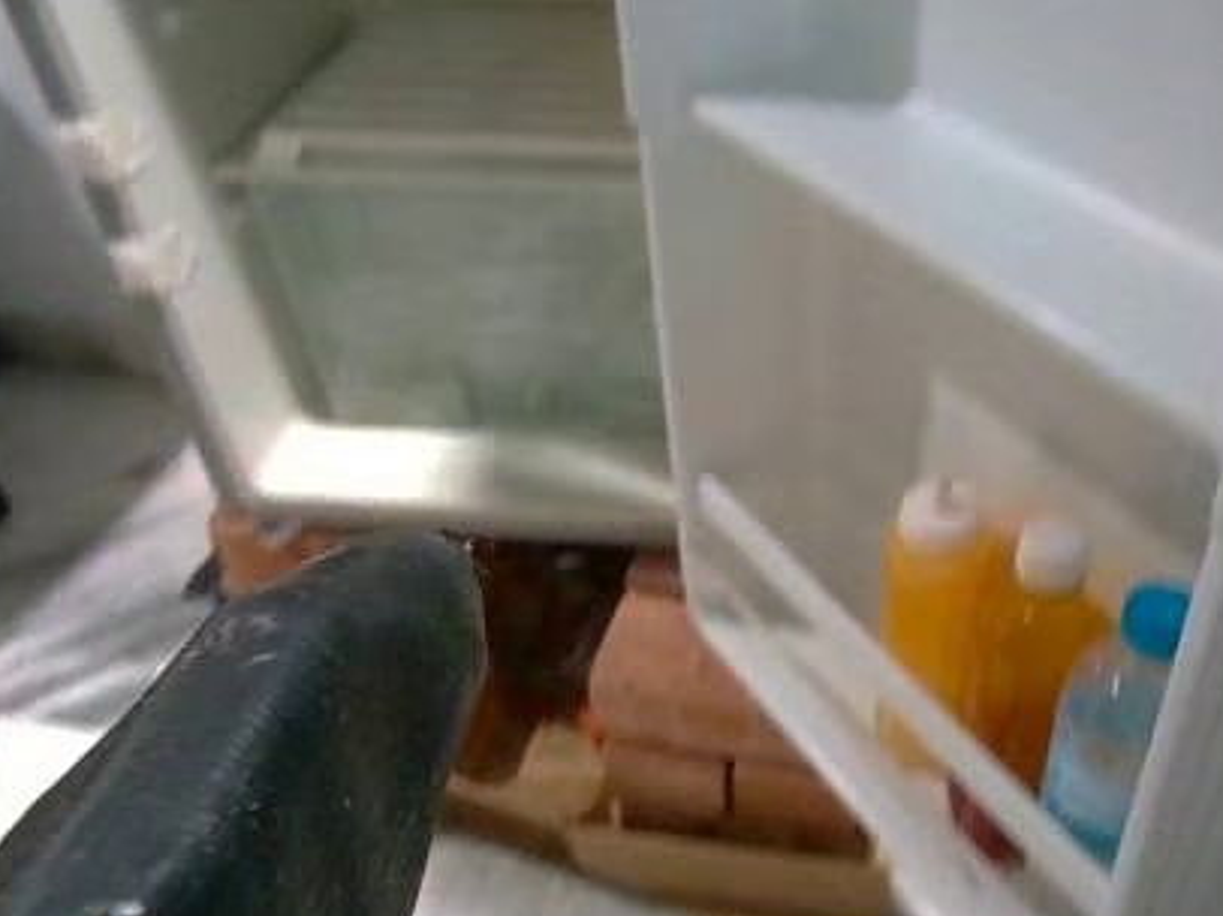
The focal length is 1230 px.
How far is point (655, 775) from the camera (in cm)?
89.9
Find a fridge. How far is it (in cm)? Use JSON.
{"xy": [1209, 176], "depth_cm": 39.4}
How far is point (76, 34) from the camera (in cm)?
71.0
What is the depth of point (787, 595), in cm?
64.2
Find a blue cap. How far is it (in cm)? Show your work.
Location: (1155, 604)
Endpoints: (1144, 656), (1162, 583)
Size in the image = √((1162 − 1144)² + (656 − 583)²) = 75 px
Physical size ≈ 2.8 cm
Depth = focal length × physical size ÷ size in the image = 1230 × 2.8 ÷ 75 = 45.9 cm
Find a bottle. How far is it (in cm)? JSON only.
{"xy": [1107, 709], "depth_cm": 48.0}
